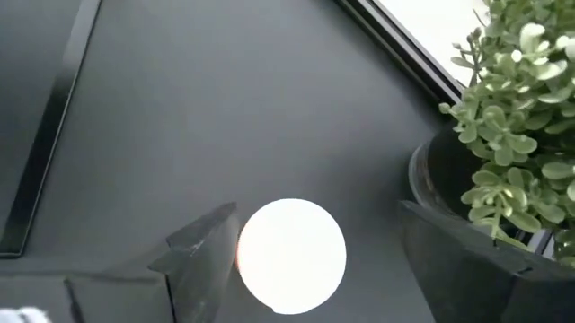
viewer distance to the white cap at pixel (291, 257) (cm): 11.2
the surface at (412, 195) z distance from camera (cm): 22.0
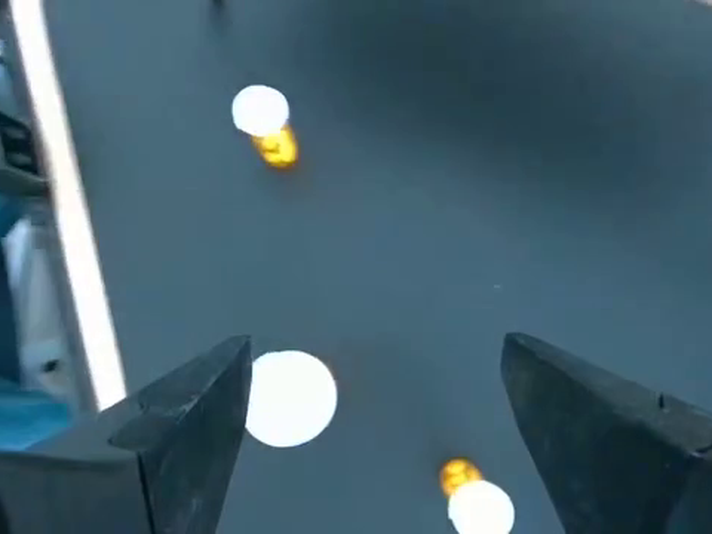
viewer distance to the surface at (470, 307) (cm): 30.4
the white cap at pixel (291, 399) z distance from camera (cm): 23.1
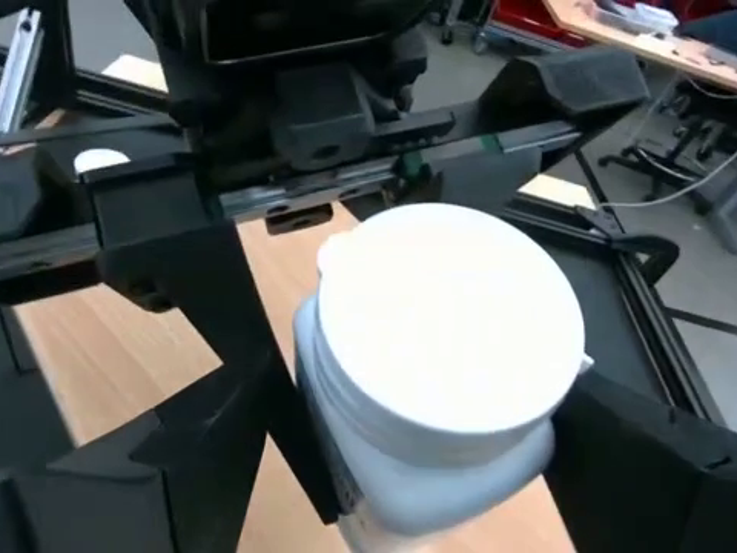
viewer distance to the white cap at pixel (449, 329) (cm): 7.2
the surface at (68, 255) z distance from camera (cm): 10.8
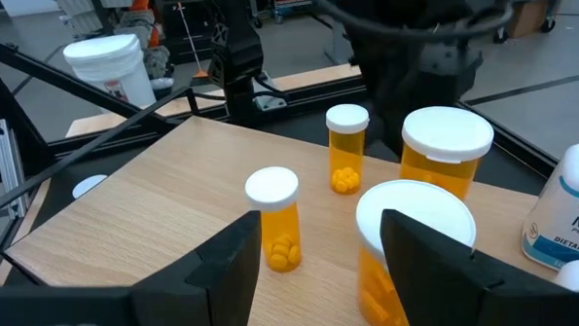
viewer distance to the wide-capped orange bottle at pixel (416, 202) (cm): 13.0
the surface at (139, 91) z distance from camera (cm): 216.9
